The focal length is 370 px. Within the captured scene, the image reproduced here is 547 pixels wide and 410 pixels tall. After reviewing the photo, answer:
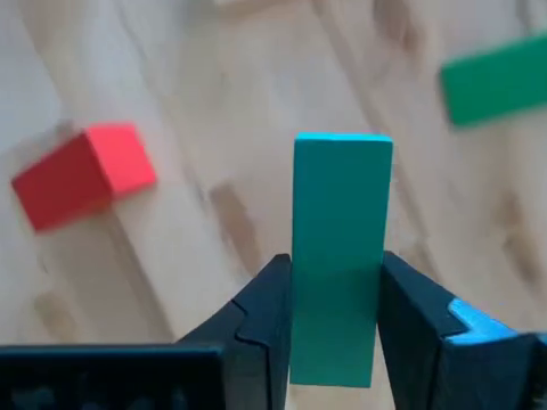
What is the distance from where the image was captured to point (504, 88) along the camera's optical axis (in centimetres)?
15.3

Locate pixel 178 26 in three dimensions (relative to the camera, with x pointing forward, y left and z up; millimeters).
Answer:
(172, 43, 81)

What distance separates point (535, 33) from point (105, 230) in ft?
0.724

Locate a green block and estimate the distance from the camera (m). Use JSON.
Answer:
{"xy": [525, 71], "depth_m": 0.149}

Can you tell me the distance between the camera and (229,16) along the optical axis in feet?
0.555

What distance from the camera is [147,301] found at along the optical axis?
0.185 meters

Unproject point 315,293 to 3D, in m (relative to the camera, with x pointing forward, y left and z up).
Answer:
(0.099, -0.011, -0.024)

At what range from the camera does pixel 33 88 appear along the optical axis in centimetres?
17.9

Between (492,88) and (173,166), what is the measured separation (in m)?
0.148

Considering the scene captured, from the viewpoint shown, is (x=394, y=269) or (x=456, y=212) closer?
(x=394, y=269)

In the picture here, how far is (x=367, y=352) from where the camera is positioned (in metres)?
0.103

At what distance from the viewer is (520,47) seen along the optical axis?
0.148 meters

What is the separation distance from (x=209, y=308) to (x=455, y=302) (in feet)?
0.436

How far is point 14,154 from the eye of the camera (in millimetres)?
182

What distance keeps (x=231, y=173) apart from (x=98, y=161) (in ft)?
0.184

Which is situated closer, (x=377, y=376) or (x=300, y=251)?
(x=300, y=251)

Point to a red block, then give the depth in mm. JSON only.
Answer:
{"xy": [86, 174], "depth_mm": 160}

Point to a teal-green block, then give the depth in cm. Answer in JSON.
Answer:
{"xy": [341, 251], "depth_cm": 9.6}

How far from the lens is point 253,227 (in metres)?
0.178

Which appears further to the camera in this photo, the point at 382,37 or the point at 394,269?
the point at 382,37
